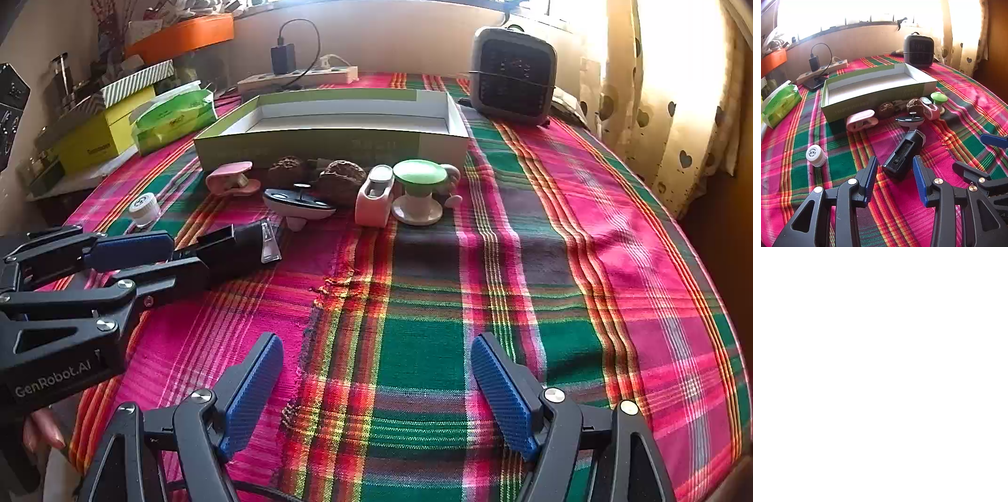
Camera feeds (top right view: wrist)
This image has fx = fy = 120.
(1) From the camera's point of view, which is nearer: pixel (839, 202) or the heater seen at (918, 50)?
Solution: pixel (839, 202)
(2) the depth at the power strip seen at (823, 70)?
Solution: ~42.2 cm
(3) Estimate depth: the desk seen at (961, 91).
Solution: ~27.1 cm
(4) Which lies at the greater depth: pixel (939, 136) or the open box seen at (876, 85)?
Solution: the open box seen at (876, 85)
